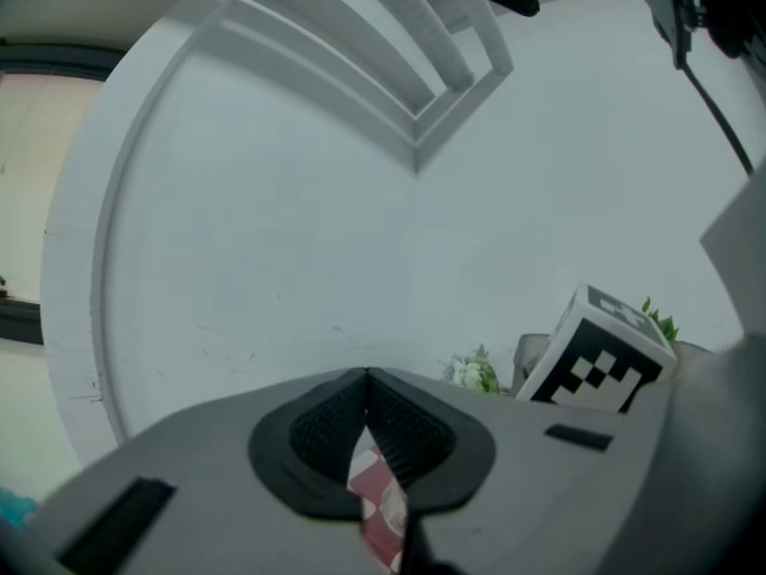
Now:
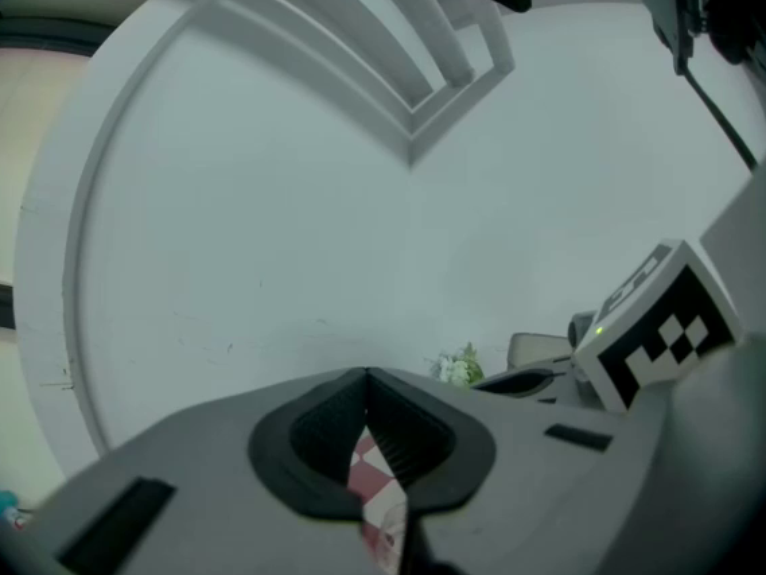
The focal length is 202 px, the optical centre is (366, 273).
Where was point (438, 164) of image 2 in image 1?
[443, 170]
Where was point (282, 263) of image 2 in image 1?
[298, 275]
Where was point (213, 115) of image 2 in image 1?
[225, 137]
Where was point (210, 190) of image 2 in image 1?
[228, 210]
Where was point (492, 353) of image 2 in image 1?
[502, 354]
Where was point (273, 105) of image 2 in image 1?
[282, 124]
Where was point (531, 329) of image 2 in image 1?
[538, 330]
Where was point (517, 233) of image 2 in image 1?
[524, 235]
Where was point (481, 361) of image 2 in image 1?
[493, 362]
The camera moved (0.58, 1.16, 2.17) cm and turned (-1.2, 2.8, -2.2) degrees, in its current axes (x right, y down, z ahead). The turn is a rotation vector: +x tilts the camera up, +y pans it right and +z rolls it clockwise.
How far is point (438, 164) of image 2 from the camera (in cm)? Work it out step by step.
In image 1: (443, 170)
Lens distortion: too large to triangulate
Estimated depth ≈ 72.0 cm
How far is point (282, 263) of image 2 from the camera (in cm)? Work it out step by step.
In image 1: (298, 275)
Lens distortion: small
With the camera's turn undone = (298, 275) rotated by (1.2, -2.8, 2.2) degrees = (287, 268)
Disparity in x = 287 - 282 = 5 px, too small to triangulate
Estimated depth ≈ 42.5 cm
